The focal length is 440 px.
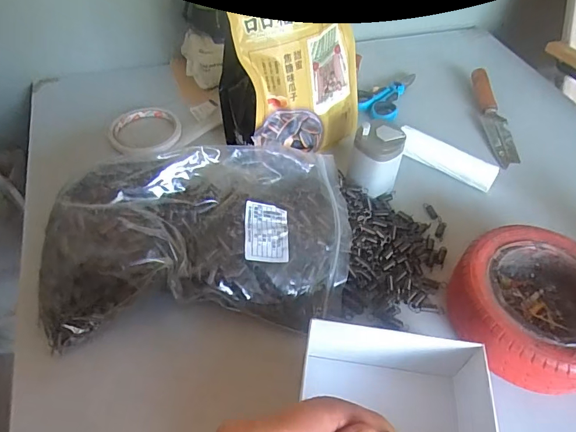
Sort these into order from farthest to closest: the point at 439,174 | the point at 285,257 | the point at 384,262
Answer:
the point at 439,174 > the point at 384,262 > the point at 285,257

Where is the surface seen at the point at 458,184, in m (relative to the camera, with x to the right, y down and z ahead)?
(0.212, -0.039, 0.536)

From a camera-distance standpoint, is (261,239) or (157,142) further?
(157,142)

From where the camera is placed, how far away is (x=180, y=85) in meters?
0.622

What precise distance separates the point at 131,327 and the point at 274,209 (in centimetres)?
16.9

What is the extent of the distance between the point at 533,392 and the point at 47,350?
41.7 centimetres

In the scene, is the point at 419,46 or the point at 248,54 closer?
the point at 248,54

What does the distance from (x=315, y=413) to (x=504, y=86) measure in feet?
2.164

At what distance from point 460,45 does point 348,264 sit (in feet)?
1.749

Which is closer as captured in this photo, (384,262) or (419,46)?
(384,262)

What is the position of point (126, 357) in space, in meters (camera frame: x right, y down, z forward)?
(-0.140, 0.123, 0.384)

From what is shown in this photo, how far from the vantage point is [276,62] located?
1.428 feet

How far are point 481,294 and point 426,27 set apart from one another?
578 millimetres

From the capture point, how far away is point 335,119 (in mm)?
528

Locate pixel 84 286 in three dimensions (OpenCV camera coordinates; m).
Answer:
(-0.163, 0.056, 0.356)

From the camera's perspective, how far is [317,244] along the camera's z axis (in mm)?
413

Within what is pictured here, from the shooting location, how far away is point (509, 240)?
1.358 ft

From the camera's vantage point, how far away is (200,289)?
0.385 m

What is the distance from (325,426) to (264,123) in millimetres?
345

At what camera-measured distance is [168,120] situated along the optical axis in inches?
23.21

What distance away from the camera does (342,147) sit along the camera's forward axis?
1.856ft

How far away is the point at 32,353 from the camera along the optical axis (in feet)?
1.247

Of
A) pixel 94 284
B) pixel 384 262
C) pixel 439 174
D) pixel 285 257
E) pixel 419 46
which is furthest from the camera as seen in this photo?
pixel 419 46
